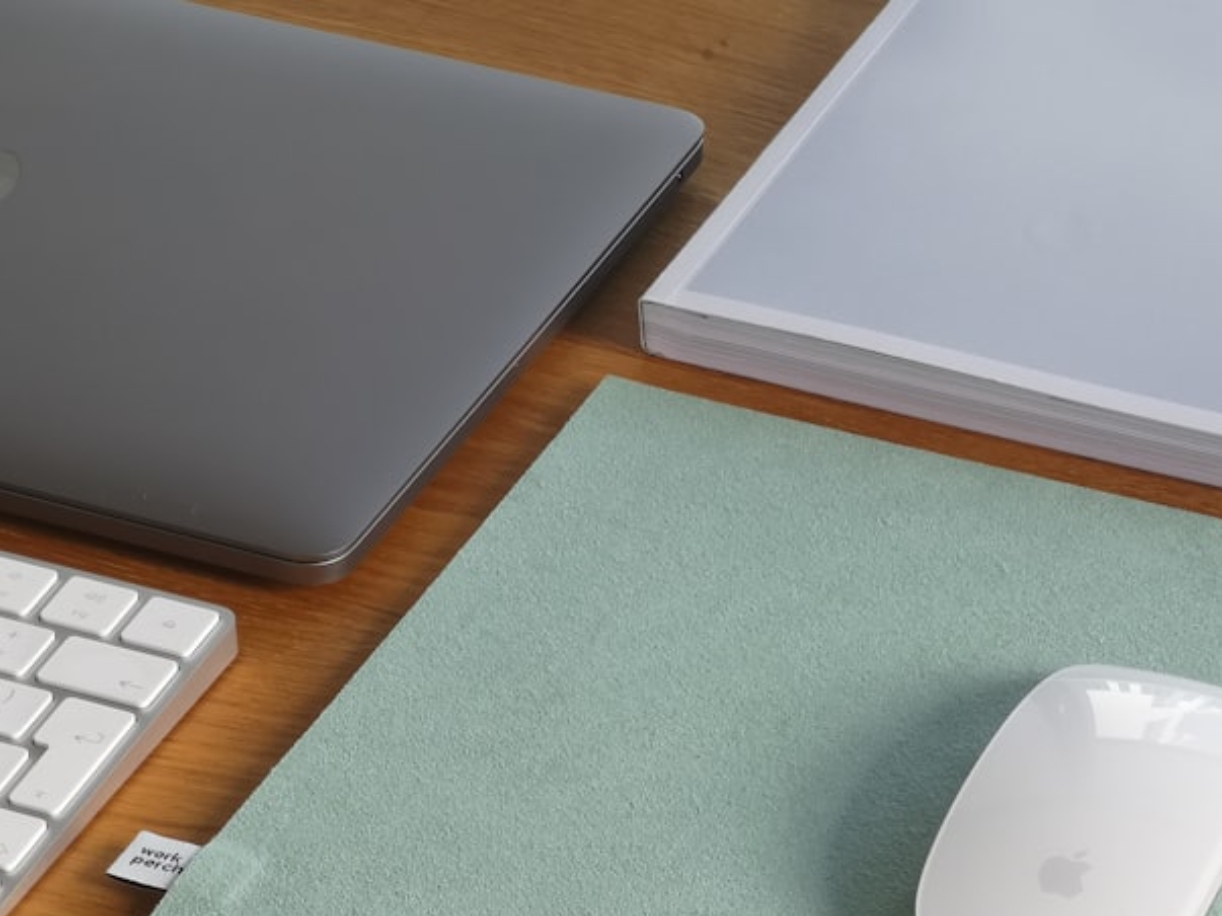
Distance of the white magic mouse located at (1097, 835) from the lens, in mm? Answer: The depth is 734 mm.
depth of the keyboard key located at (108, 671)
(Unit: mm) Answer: Close to 793 mm.
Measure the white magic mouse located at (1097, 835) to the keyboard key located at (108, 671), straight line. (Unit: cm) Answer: Around 22.2 cm, point to point.
